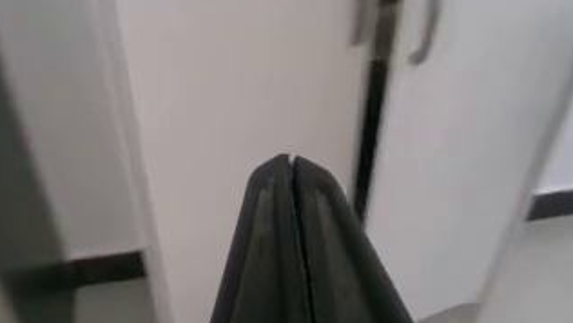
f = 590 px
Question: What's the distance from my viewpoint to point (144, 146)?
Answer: Maybe 61.4 cm.

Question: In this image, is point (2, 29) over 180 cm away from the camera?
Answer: nope

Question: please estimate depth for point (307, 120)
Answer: Maybe 64.4 cm.

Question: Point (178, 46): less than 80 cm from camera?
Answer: yep

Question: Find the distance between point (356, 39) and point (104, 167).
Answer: I get 52.6 cm.

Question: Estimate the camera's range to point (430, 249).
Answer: It's 82.5 cm away.

